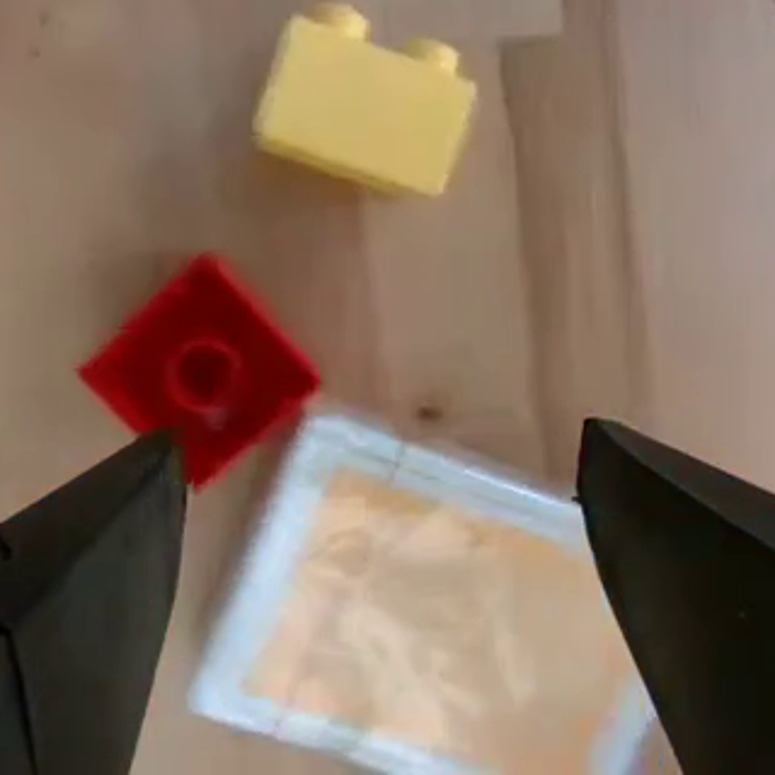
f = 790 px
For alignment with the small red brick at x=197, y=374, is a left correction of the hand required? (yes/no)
Yes
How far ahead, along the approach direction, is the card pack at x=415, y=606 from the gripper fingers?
Around 31mm
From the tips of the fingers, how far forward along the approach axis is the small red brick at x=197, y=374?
Around 36mm
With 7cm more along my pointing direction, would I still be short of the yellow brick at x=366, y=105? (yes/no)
No
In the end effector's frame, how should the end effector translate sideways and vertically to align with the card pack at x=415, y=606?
Right by 6mm; down by 48mm
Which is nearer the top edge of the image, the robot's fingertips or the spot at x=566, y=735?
The robot's fingertips
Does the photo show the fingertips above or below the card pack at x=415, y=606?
Above
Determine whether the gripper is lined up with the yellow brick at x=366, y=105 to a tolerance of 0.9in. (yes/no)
No
